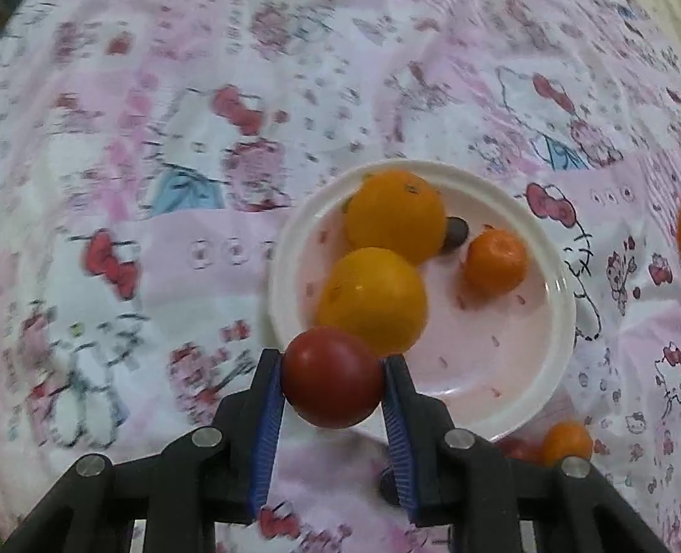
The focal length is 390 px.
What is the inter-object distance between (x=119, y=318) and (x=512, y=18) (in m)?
0.508

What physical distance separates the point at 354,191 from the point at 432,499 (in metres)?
0.221

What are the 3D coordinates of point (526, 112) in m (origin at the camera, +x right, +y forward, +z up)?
(0.183, 0.329, 0.158)

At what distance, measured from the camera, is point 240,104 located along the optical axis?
29.0 centimetres

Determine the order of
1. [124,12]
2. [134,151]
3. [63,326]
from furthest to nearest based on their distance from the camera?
[124,12] → [134,151] → [63,326]

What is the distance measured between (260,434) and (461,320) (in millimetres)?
194

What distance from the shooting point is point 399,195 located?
0.742ft

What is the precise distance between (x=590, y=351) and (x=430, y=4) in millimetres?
406

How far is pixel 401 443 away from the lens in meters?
0.087

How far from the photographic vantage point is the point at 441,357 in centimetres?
23.9

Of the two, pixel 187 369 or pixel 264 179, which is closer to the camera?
pixel 187 369

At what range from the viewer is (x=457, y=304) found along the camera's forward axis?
25.6 cm

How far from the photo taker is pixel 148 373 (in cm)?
20.2

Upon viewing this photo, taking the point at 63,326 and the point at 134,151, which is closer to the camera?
the point at 63,326

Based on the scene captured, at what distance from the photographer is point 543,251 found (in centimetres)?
25.5

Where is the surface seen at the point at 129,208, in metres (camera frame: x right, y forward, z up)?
(-0.141, 0.234, 0.045)

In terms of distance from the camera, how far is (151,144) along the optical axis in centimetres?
26.0

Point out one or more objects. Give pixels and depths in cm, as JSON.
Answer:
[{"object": "round red fruit", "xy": [332, 381], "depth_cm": 10.9}, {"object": "small mandarin", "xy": [495, 260], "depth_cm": 23.6}, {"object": "pink cartoon-print cloth", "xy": [200, 174], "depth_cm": 25.6}, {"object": "white plate", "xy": [504, 373], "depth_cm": 23.1}, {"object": "dark grape", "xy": [456, 232], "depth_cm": 26.3}]
